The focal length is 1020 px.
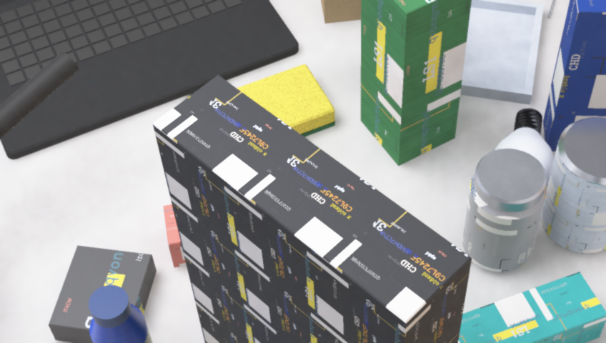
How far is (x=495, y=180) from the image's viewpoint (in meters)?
0.846

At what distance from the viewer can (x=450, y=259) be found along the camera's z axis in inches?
22.33

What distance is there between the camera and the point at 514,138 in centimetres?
94.0

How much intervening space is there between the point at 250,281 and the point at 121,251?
0.852 ft

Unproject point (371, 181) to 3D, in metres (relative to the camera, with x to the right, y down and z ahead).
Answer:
(0.066, 0.009, 0.985)

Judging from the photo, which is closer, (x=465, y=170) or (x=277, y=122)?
(x=277, y=122)

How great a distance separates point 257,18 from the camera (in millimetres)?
1112

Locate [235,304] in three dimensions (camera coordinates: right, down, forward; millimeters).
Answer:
(-49, 95, 737)

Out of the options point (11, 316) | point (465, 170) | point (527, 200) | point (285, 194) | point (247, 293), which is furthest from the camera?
point (465, 170)

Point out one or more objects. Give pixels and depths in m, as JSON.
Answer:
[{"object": "box", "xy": [95, 275], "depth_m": 0.897}]

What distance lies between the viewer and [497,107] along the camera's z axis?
3.398 ft

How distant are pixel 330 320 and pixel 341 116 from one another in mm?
441

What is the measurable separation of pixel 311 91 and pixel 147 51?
191 mm

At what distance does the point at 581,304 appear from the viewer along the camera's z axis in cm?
84.7

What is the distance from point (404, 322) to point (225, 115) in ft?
0.591

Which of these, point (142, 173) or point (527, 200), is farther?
point (142, 173)

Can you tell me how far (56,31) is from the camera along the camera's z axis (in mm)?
1112

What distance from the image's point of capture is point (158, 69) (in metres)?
1.071
